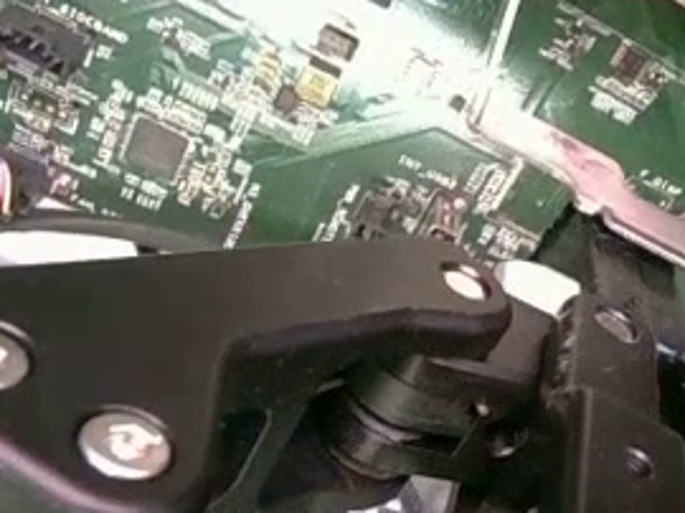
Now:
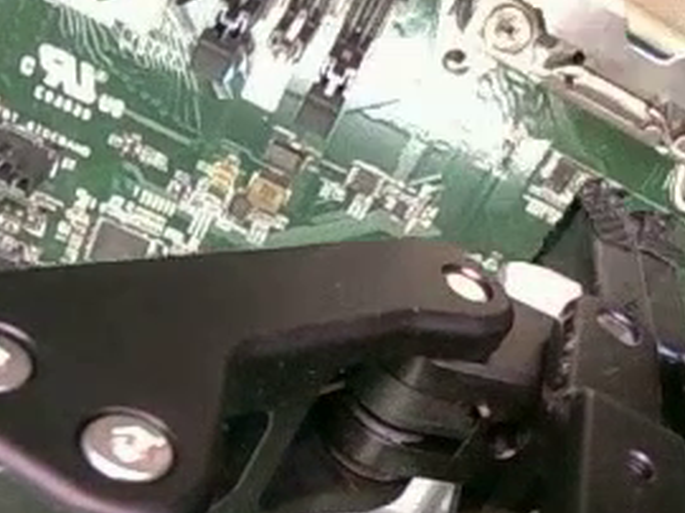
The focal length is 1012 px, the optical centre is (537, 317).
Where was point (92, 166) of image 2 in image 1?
[130, 54]
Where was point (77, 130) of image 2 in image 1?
[114, 14]
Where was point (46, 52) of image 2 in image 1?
out of view
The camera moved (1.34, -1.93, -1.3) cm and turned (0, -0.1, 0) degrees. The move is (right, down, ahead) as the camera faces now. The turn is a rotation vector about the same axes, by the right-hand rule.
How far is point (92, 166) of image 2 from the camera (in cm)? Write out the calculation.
Same point in image 1: (130, 54)
Lens distortion: small
Corrected for the turn = (130, 54) rotated by (0, 0.1, 0) degrees = (132, 54)
Shift in y = 54 - 166 = -112 px
Pixels from centre = 54 - 317 = -263 px
Depth = (focal length * move down - pixels from centre * move ahead) / shift = (1012 * (-1.93) - (-263) * (-1.3)) / (-112) = (-1953.16 - 341.9) / (-112) = -2295.06 / (-112) = 20.5 cm
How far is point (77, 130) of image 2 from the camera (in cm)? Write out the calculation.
Same point in image 1: (114, 14)
Lens distortion: small
Corrected for the turn = (114, 14) rotated by (0, 0.1, 0) degrees = (116, 14)
Shift in y = 14 - 130 = -116 px
Pixels from centre = 14 - 317 = -303 px
Depth = (focal length * move down - pixels from centre * move ahead) / shift = (1012 * (-1.93) - (-303) * (-1.3)) / (-116) = (-1953.16 - 393.9) / (-116) = -2347.06 / (-116) = 20.2 cm
